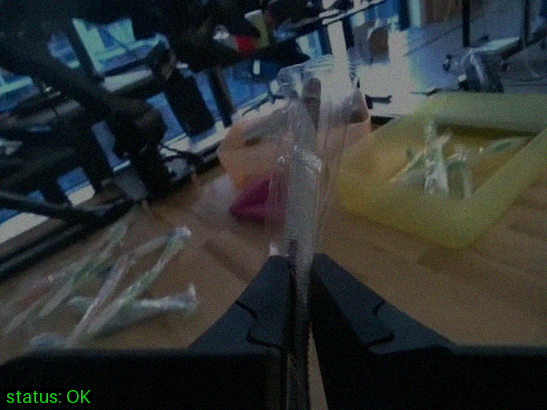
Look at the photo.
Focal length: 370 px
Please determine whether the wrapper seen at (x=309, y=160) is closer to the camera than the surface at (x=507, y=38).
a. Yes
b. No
a.
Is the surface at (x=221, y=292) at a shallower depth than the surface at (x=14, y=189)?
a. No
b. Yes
b.
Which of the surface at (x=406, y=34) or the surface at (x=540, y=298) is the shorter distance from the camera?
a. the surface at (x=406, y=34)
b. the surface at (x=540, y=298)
b.
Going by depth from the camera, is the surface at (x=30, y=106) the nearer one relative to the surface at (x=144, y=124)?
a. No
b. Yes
a.
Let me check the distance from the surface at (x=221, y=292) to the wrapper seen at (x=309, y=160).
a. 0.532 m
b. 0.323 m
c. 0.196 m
b.
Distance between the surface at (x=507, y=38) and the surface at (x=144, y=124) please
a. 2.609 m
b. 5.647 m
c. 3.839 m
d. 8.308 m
c.
